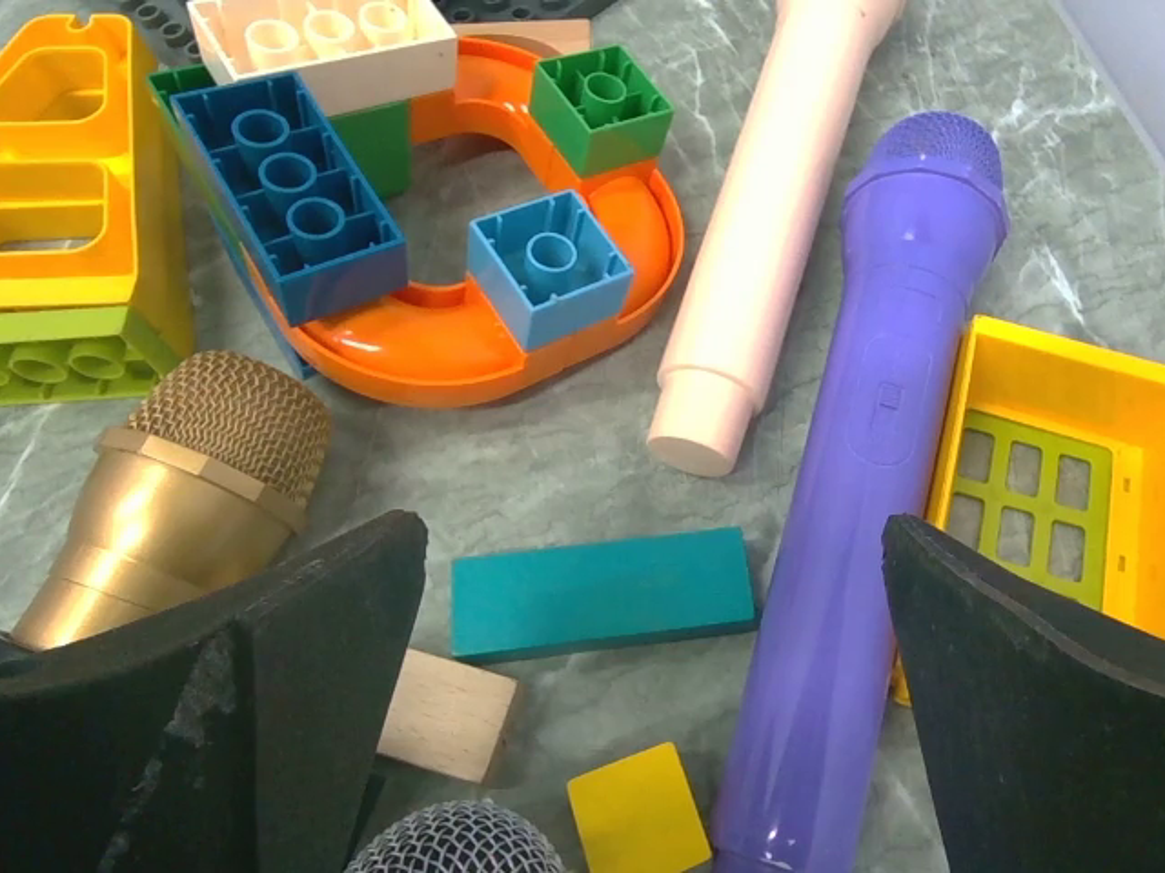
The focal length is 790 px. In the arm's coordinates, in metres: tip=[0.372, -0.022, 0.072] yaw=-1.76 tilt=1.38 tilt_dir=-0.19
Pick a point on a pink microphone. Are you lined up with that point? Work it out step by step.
Pink microphone: at (770, 220)
Spot straight below the gripper: (657, 611)
Offset right in the picture ≈ 0.033 m
Offset up in the picture ≈ 0.110 m
Picture right, in the arm's axes = (cos(yaw), sin(yaw)) = (cos(-1.76), sin(-1.76)) = (-0.188, -0.982)
Picture up, in the arm's axes = (-sin(yaw), cos(yaw)) = (0.982, -0.188)
Move = offset right × picture right + offset up × picture up = 0.033 × (-0.188, -0.982) + 0.110 × (0.982, -0.188) = (0.102, -0.053) m
Goal = tip + move = (0.372, -0.022) + (0.102, -0.053) = (0.474, -0.075) m
Length of the move = √(0.102² + (-0.053)²) = 0.115 m
Lined up (within 0.02 m)? 0.115 ≥ 0.02, so no
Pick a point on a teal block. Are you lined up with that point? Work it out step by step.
Teal block: at (599, 593)
Spot straight below the gripper: (657, 611)
Offset right in the picture ≈ -0.014 m
Offset up in the picture ≈ 0.004 m
Picture right, in the arm's axes = (cos(yaw), sin(yaw)) = (cos(-1.76), sin(-1.76)) = (-0.188, -0.982)
Picture up, in the arm's axes = (-sin(yaw), cos(yaw)) = (0.982, -0.188)
Move = offset right × picture right + offset up × picture up = -0.014 × (-0.188, -0.982) + 0.004 × (0.982, -0.188) = (0.007, 0.013) m
Goal = tip + move = (0.372, -0.022) + (0.007, 0.013) = (0.379, -0.009) m
Length of the move = √(0.007² + 0.013²) = 0.015 m
Lined up (within 0.02 m)? 0.015 < 0.02, so yes
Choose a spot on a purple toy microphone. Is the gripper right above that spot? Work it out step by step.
Purple toy microphone: at (861, 491)
Spot straight below the gripper: (657, 611)
Offset right in the picture ≈ 0.049 m
Offset up in the picture ≈ 0.025 m
Picture right, in the arm's axes = (cos(yaw), sin(yaw)) = (cos(-1.76), sin(-1.76)) = (-0.188, -0.982)
Picture up, in the arm's axes = (-sin(yaw), cos(yaw)) = (0.982, -0.188)
Move = offset right × picture right + offset up × picture up = 0.049 × (-0.188, -0.982) + 0.025 × (0.982, -0.188) = (0.015, -0.053) m
Goal = tip + move = (0.372, -0.022) + (0.015, -0.053) = (0.387, -0.075) m
Length of the move = √(0.015² + (-0.053)²) = 0.055 m
Lined up (within 0.02 m)? 0.055 ≥ 0.02, so no
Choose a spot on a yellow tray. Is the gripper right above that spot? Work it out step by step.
Yellow tray: at (1076, 475)
Spot straight below the gripper: (657, 611)
Offset right in the picture ≈ 0.120 m
Offset up in the picture ≈ 0.043 m
Picture right, in the arm's axes = (cos(yaw), sin(yaw)) = (cos(-1.76), sin(-1.76)) = (-0.188, -0.982)
Picture up, in the arm's axes = (-sin(yaw), cos(yaw)) = (0.982, -0.188)
Move = offset right × picture right + offset up × picture up = 0.120 × (-0.188, -0.982) + 0.043 × (0.982, -0.188) = (0.020, -0.126) m
Goal = tip + move = (0.372, -0.022) + (0.020, -0.126) = (0.392, -0.148) m
Length of the move = √(0.020² + (-0.126)²) = 0.128 m
Lined up (within 0.02 m)? 0.128 ≥ 0.02, so no
